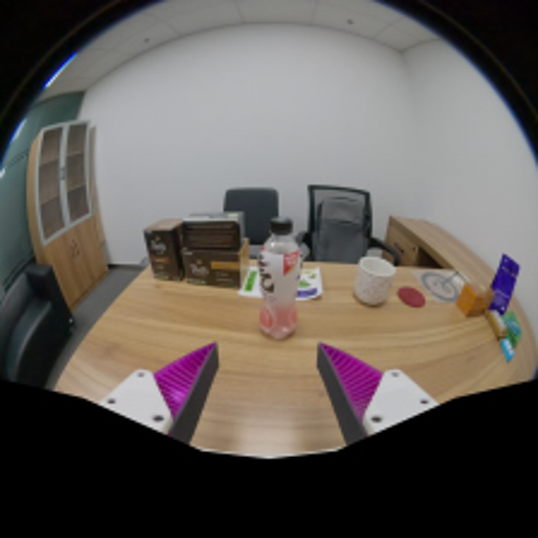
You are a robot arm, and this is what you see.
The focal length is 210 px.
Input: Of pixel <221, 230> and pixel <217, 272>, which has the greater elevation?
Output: Pixel <221, 230>.
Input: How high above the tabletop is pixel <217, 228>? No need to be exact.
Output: 15 cm.
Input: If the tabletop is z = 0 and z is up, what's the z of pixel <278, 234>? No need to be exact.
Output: 19 cm.
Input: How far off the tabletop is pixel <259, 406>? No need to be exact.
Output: 0 cm.
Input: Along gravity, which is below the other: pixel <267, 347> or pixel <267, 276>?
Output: Pixel <267, 347>.
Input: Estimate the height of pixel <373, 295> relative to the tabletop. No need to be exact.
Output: 4 cm.
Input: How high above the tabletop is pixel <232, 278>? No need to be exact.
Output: 3 cm.
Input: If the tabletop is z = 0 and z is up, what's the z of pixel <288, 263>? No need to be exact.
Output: 16 cm.
